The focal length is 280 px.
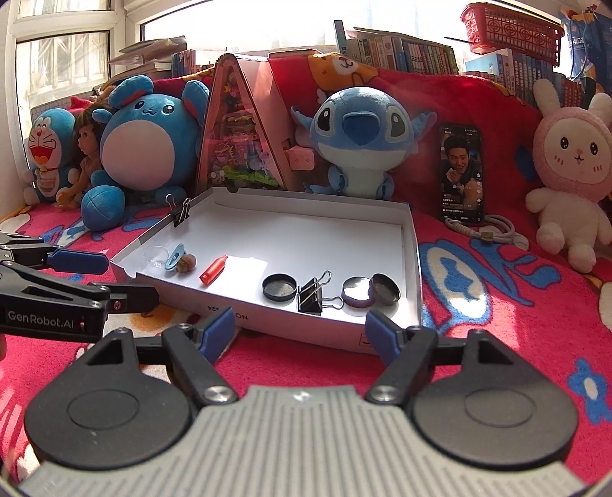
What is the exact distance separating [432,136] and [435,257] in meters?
0.220

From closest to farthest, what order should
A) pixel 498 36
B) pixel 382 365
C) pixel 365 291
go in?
pixel 382 365 → pixel 365 291 → pixel 498 36

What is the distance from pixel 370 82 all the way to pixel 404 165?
0.486ft

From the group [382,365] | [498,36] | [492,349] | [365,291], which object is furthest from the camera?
[498,36]

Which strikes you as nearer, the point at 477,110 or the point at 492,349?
the point at 492,349

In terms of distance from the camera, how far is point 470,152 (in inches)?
15.11

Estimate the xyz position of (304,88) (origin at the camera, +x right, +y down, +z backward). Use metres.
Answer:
(0.004, -0.264, -0.438)

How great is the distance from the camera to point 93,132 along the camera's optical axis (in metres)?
0.421

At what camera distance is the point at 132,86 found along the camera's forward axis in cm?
37.0

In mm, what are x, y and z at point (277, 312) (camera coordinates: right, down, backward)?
(-18, 51, -205)

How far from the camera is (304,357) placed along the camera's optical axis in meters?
0.207

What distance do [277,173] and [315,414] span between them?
38.0cm

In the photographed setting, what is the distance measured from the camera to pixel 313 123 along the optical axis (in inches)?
15.15

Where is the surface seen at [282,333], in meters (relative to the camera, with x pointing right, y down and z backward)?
(-0.016, 0.071, -0.217)

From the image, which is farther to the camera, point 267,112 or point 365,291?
point 267,112

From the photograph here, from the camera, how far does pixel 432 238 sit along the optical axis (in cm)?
35.3

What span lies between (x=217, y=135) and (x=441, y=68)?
1.369ft

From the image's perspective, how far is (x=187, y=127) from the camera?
42.1 centimetres

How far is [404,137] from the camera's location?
34.7 centimetres

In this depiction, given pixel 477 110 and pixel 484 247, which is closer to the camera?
pixel 484 247

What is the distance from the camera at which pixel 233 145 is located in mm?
421

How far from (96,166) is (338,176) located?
0.487 meters

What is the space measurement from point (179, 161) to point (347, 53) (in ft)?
1.157
